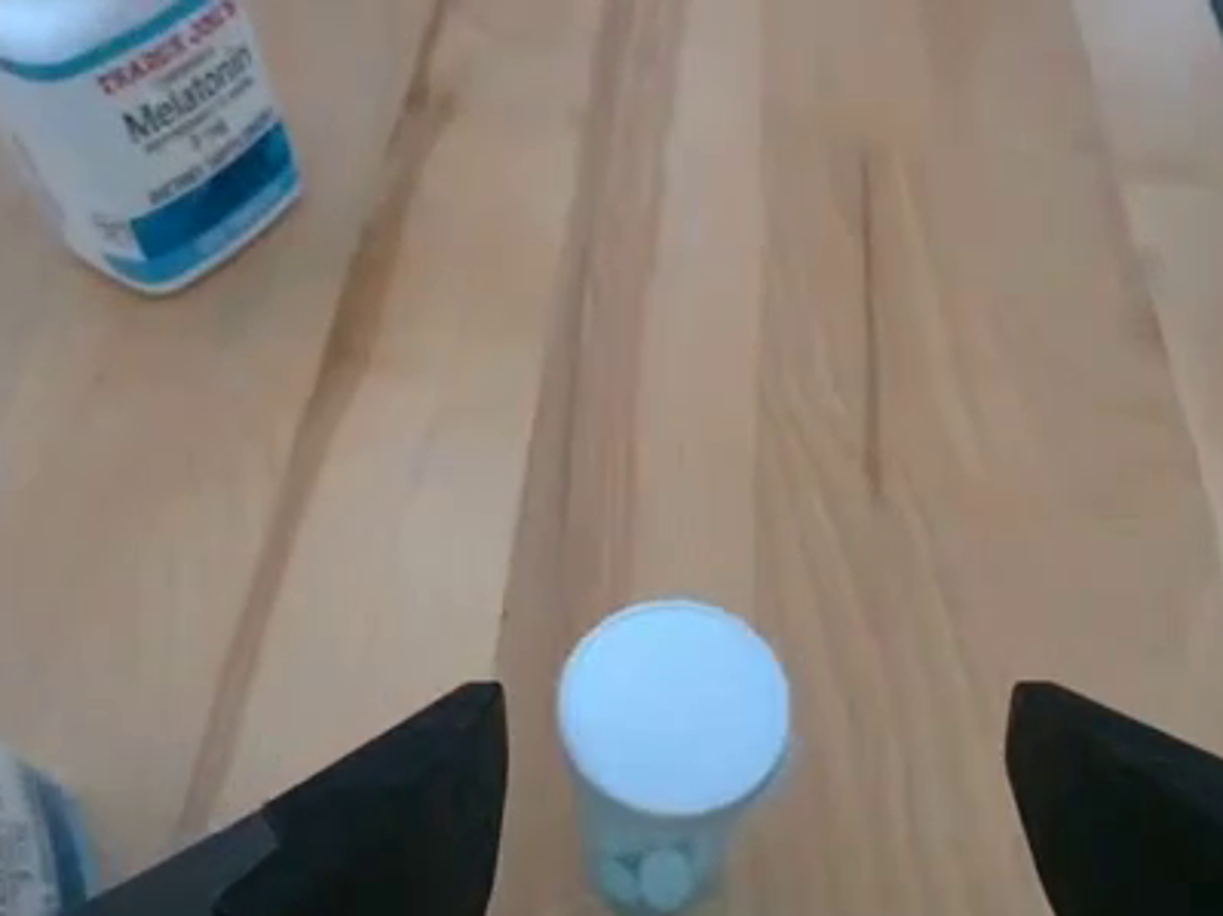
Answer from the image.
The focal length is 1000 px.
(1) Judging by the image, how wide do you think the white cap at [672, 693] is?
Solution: My estimate is 25 mm.
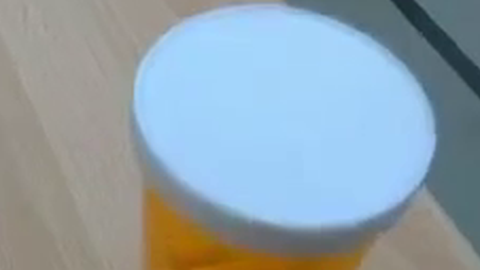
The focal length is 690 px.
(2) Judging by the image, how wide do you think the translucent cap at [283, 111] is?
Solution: My estimate is 40 mm.
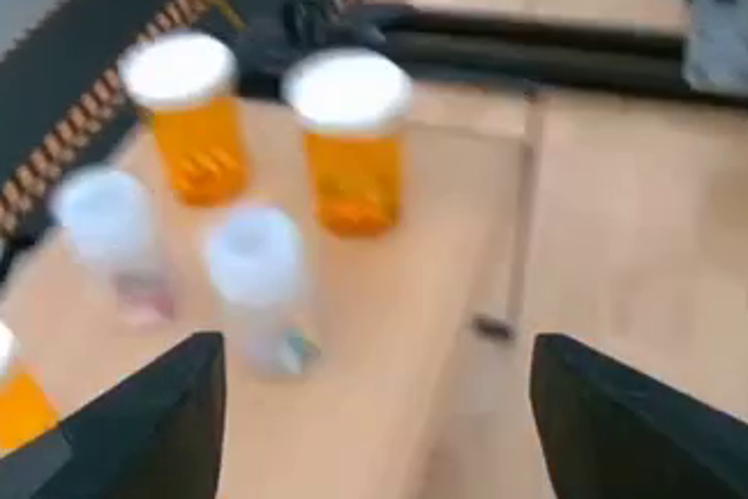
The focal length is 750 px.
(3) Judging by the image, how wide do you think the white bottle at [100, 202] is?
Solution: My estimate is 30 mm.
